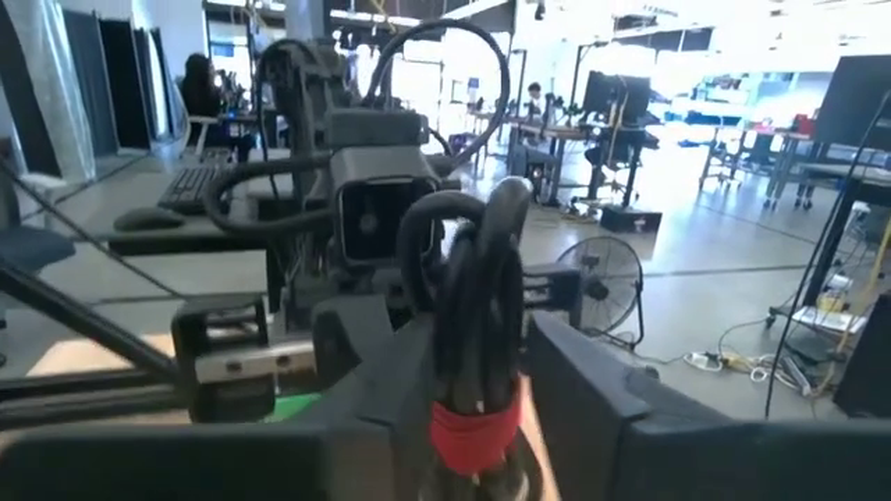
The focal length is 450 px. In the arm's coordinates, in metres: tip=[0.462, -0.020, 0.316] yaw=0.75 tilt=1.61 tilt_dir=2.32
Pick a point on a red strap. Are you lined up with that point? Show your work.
Red strap: at (471, 437)
Spot straight below the gripper: (485, 329)
Gap right in the picture ~ 0.000 m
Gap up in the picture ~ 0.001 m
Picture right, in the arm's axes = (cos(yaw), sin(yaw)) = (cos(0.75), sin(0.75)) = (0.732, 0.682)
Picture up, in the arm's axes = (-sin(yaw), cos(yaw)) = (-0.682, 0.732)
Move = gap right * picture right + gap up * picture up = 0.000 * (0.732, 0.682) + 0.001 * (-0.682, 0.732) = (-0.001, 0.001) m
Goal = tip + move = (0.462, -0.020) + (-0.001, 0.001) = (0.461, -0.019) m
Distance to move = sqrt((-0.001)**2 + 0.001**2) = 0.001 m
Lined up (within 0.02 m)? 0.001 < 0.02, so yes
